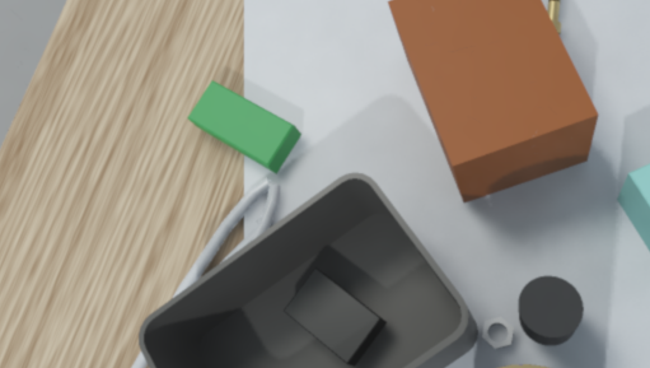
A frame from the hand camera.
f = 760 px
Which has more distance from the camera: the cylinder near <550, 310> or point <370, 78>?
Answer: point <370, 78>
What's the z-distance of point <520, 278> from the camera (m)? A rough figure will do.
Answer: 0.37 m
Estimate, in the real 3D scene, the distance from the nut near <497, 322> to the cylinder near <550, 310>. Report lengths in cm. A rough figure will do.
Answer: 4 cm
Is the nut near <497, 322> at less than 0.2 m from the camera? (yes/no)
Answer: no
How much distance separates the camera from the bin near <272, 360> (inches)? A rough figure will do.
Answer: 15 in
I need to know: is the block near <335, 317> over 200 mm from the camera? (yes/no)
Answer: yes
